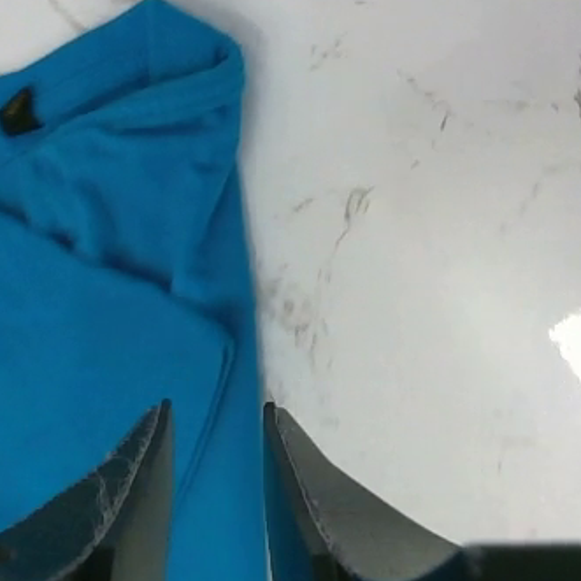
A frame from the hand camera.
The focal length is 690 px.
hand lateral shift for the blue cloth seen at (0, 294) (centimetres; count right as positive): -9
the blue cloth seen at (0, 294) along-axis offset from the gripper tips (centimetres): 12
